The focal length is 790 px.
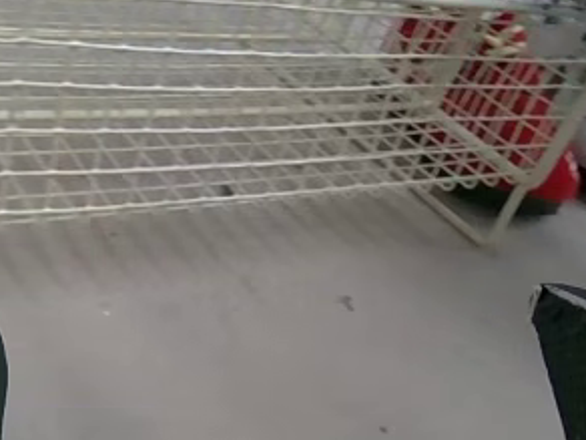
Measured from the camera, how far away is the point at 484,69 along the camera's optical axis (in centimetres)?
36.5

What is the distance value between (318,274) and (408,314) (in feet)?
0.12

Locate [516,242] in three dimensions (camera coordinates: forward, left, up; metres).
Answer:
(0.370, -0.098, -0.010)

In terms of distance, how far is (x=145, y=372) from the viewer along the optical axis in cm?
22.3

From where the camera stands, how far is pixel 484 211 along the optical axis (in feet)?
1.26

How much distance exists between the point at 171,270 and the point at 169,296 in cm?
1.4

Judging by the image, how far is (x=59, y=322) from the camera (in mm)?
228

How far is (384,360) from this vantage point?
0.870ft

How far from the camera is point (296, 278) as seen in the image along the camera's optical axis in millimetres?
290

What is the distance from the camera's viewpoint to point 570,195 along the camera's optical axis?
0.39 metres

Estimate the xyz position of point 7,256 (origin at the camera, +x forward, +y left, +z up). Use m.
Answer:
(0.246, 0.091, -0.011)

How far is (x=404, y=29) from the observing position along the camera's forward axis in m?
0.36

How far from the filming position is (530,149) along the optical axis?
0.36m

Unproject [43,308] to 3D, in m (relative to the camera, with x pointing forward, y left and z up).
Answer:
(0.231, 0.074, -0.026)
